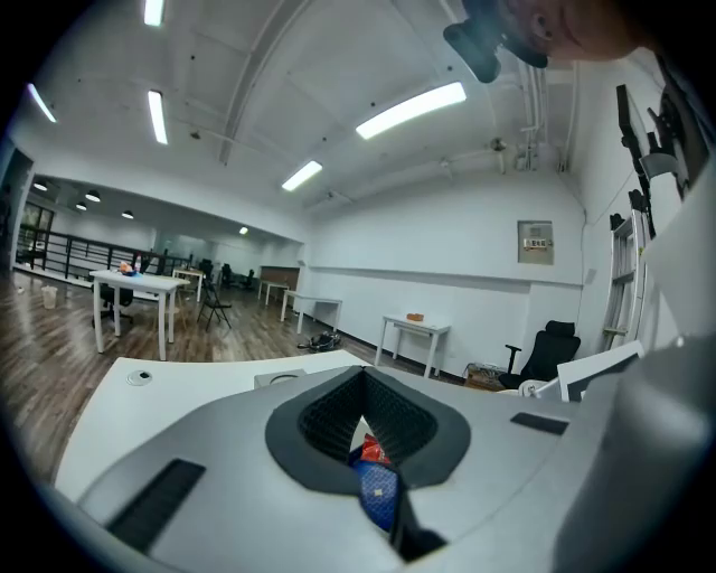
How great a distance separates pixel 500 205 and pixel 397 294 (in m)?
2.04

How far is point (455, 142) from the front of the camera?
1.79 meters

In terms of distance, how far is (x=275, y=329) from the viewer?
2.90m

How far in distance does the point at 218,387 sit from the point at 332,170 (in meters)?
3.67

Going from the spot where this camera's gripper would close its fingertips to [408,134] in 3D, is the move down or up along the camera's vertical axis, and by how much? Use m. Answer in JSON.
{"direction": "up", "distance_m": 2.193}

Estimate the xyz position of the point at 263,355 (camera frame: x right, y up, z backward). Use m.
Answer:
(-1.197, -0.874, -1.832)

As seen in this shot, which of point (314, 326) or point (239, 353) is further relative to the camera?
point (314, 326)

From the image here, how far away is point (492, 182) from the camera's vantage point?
1858mm

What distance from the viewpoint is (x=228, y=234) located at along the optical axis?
4.81 m

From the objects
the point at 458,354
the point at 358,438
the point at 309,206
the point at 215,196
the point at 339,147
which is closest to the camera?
the point at 358,438

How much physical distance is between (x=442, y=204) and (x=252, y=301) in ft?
17.75

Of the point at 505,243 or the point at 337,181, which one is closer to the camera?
the point at 505,243

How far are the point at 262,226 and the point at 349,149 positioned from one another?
2684 millimetres

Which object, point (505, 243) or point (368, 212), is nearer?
point (505, 243)

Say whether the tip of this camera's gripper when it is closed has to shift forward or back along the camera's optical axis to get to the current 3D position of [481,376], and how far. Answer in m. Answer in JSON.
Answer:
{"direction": "forward", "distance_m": 1.427}

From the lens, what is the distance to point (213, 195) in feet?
8.93

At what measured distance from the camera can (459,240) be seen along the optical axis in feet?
7.08

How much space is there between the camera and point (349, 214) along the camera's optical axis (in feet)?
12.21

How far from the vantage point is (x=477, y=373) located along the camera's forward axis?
1584 mm

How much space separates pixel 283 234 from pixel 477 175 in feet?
14.16

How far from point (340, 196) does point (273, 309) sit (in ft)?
11.16

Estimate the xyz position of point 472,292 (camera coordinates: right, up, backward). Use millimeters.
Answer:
(1493, -109, -2025)

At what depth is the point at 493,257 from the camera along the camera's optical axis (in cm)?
183.8

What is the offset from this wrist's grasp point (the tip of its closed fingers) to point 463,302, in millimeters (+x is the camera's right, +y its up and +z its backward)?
(1388, -195, -1980)

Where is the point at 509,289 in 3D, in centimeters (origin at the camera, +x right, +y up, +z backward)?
(185.9, -6.0, -172.0)

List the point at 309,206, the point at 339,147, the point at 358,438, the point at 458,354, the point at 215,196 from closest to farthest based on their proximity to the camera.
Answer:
the point at 358,438 < the point at 458,354 < the point at 339,147 < the point at 215,196 < the point at 309,206

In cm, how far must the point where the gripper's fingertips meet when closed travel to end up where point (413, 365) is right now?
271.4
